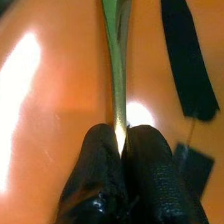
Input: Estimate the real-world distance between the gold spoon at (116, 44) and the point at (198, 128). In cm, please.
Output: 5.0
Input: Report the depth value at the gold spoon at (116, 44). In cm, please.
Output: 11.2
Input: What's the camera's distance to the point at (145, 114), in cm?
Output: 10.7
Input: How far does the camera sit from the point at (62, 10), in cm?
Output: 11.3
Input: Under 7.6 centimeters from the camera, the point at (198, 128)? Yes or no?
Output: No.
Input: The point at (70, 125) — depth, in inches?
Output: 4.1
